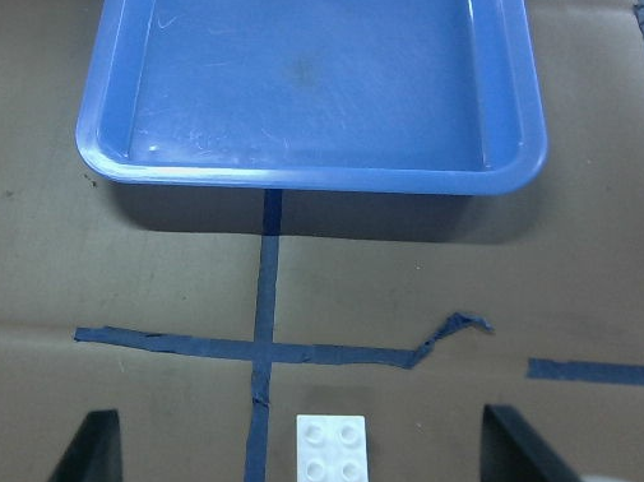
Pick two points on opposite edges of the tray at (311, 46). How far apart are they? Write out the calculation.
True size ~ 25.9 cm
Edges: (95, 49), (531, 49)
Size in the image = 531 - 95 = 436 px
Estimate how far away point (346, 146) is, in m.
0.360
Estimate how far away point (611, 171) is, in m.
0.344
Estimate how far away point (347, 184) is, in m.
0.314
